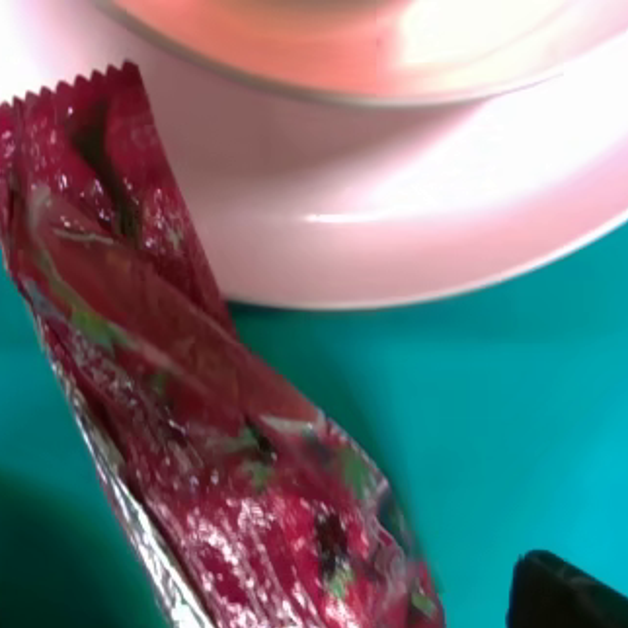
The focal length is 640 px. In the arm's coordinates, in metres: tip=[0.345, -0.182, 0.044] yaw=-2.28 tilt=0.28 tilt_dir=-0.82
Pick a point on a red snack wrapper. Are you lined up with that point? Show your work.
Red snack wrapper: pixel (213, 430)
Going straight down, the gripper lands at: (247, 542)
Offset right in the picture ≈ -0.005 m
Offset up in the picture ≈ 0.022 m
Picture right, in the arm's axes = (cos(yaw), sin(yaw)) = (cos(-2.28), sin(-2.28)) = (-0.651, -0.759)
Picture up, in the arm's axes = (-sin(yaw), cos(yaw)) = (0.759, -0.651)
Move = offset right × picture right + offset up × picture up = -0.005 × (-0.651, -0.759) + 0.022 × (0.759, -0.651) = (0.020, -0.011) m
Target = tip + move = (0.345, -0.182) + (0.020, -0.011) = (0.365, -0.193) m
Length of the move = √(0.020² + (-0.011)²) = 0.023 m
Lined up (within 0.02 m)? 0.023 ≥ 0.02, so no
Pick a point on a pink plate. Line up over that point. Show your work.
Pink plate: pixel (406, 176)
Going straight down, the gripper lands at: (247, 542)
Offset right in the picture ≈ 0.030 m
Offset up in the picture ≈ 0.063 m
Picture right, in the arm's axes = (cos(yaw), sin(yaw)) = (cos(-2.28), sin(-2.28)) = (-0.651, -0.759)
Picture up, in the arm's axes = (-sin(yaw), cos(yaw)) = (0.759, -0.651)
Move = offset right × picture right + offset up × picture up = 0.030 × (-0.651, -0.759) + 0.063 × (0.759, -0.651) = (0.028, -0.064) m
Target = tip + move = (0.345, -0.182) + (0.028, -0.064) = (0.373, -0.246) m
Length of the move = √(0.028² + (-0.064)²) = 0.070 m
Lined up already (within 0.02 m)? 0.070 ≥ 0.02, so no
